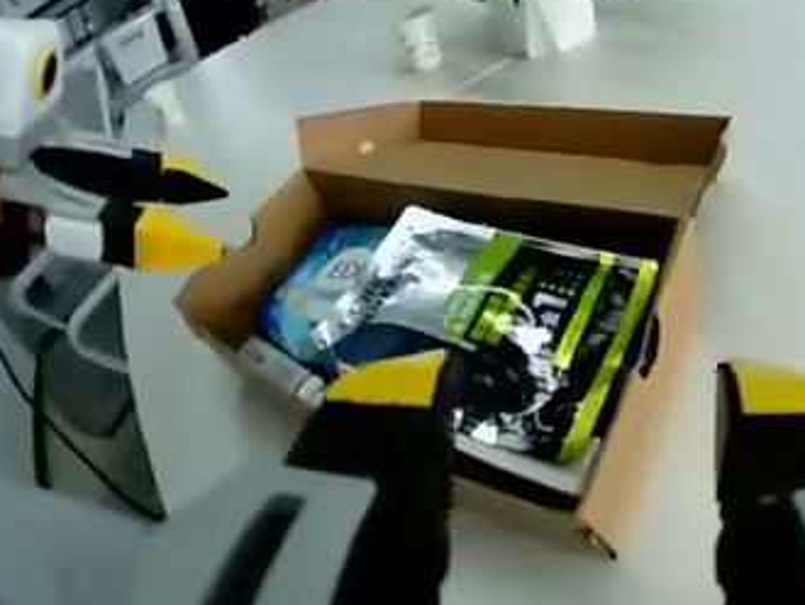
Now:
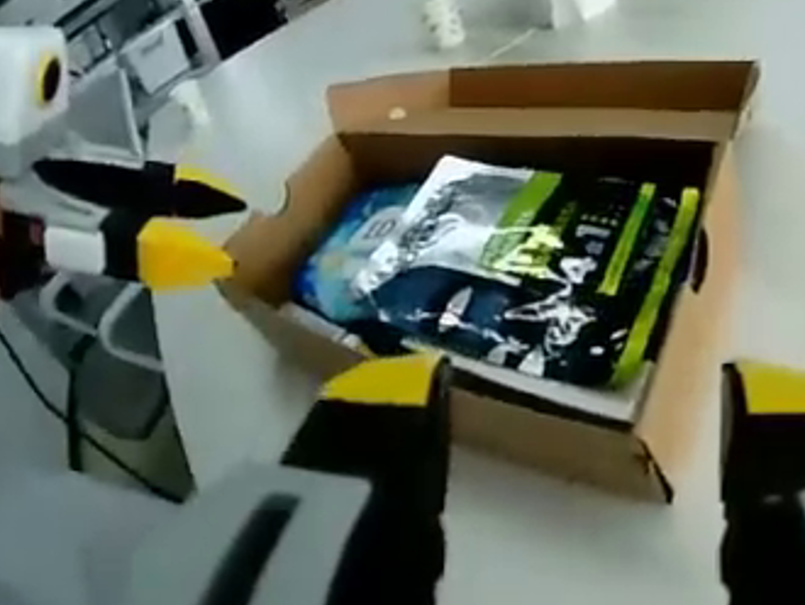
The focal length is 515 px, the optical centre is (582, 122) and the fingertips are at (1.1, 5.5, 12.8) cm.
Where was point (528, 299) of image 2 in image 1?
[483, 367]
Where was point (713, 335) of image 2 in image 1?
[664, 409]
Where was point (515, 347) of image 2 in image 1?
[470, 413]
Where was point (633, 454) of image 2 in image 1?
[576, 528]
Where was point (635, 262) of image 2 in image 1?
[590, 335]
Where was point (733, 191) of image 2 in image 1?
[693, 261]
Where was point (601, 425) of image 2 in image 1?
[548, 500]
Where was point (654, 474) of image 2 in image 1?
[597, 543]
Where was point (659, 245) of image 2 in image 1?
[614, 319]
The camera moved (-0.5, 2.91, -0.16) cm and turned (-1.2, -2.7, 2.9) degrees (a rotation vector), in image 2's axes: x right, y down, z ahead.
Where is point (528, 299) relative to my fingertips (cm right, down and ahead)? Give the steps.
Match in image 1: (483, 367)
Lens distortion: too large to triangulate
Estimated depth: about 21.4 cm
Right of the camera: about -2.4 cm
Down from the camera: about 7.7 cm
From the fingertips = (right, down, depth) - fingertips = (-2.4, 7.7, 21.4) - (1.1, 5.5, 12.8) = (-3.5, 2.2, 8.6) cm
Between the fingers? no
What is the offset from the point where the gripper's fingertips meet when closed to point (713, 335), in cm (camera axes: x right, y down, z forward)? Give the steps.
Match in image 1: (664, 409)
Lens distortion: too large to triangulate
Estimated depth: about 22.8 cm
Right of the camera: about 6.3 cm
Down from the camera: about 10.3 cm
From the fingertips = (right, down, depth) - fingertips = (6.3, 10.3, 22.8) - (1.1, 5.5, 12.8) = (5.2, 4.8, 10.0) cm
Between the fingers? no
